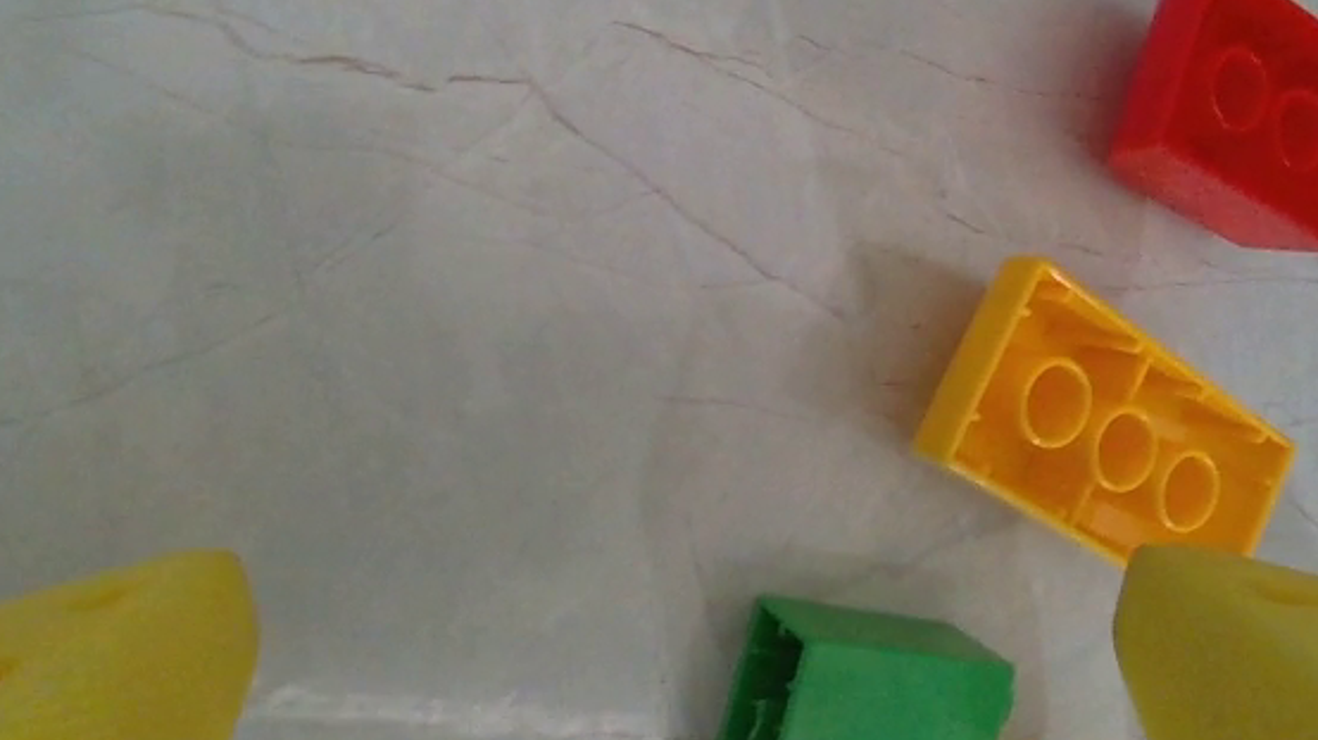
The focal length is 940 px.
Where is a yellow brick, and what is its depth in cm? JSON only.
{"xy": [1102, 439], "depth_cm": 14.1}
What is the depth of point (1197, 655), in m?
0.080
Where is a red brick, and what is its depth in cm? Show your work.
Position in the image: (1254, 101)
Endpoints: (1216, 233), (1298, 6)
Size in pixels = √((1298 - 1216)² + (233 - 6)²) = 241 px
Real size ≈ 3.8 cm
Distance = focal length × real size / size in pixels = 940 × 3.8 / 241 = 14.8 cm
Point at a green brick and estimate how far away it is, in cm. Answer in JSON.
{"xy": [869, 707], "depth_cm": 13.0}
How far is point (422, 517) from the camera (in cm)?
12.1
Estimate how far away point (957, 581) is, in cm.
15.4
